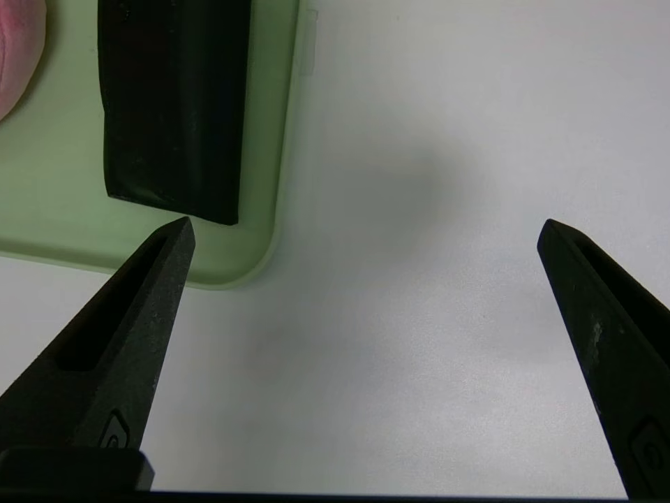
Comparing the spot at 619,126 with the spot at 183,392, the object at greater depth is the spot at 183,392.
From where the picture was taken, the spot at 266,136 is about 22.3 cm away.
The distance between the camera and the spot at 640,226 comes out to 20.6 cm.
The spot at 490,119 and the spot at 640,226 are 8.3 cm apart.
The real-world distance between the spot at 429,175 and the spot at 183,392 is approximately 17.2 cm.
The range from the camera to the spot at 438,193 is 21.6 cm.
